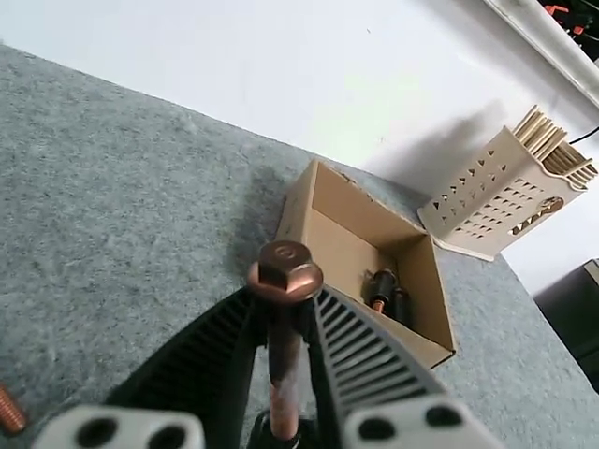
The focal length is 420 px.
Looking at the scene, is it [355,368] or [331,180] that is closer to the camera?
[355,368]

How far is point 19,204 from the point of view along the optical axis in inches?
10.12

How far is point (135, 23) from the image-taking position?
0.357 m

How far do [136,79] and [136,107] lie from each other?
33 mm

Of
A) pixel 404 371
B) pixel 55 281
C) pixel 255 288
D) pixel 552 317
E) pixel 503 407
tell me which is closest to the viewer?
pixel 404 371

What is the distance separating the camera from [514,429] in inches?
15.37

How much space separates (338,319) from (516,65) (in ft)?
1.717

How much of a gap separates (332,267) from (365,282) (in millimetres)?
40

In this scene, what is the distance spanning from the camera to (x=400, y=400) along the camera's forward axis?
8.1cm

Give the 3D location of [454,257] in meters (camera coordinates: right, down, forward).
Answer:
(0.208, 0.045, 0.569)

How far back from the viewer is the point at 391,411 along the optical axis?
7.7 cm

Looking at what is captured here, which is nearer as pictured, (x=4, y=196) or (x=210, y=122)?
(x=4, y=196)

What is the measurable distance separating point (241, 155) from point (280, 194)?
5.5 cm

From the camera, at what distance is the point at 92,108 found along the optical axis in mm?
347

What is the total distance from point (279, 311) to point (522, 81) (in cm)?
54.9

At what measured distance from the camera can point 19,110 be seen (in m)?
0.304

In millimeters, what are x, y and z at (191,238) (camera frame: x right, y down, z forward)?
(-82, 11, 318)

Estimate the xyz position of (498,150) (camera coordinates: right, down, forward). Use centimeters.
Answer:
(24.0, -8.9, 51.2)

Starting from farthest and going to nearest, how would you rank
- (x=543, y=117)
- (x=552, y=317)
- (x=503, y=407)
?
(x=552, y=317)
(x=543, y=117)
(x=503, y=407)

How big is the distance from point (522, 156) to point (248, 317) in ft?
1.541

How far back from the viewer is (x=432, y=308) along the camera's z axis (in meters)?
0.376

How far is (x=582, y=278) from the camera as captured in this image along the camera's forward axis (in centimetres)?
112.7
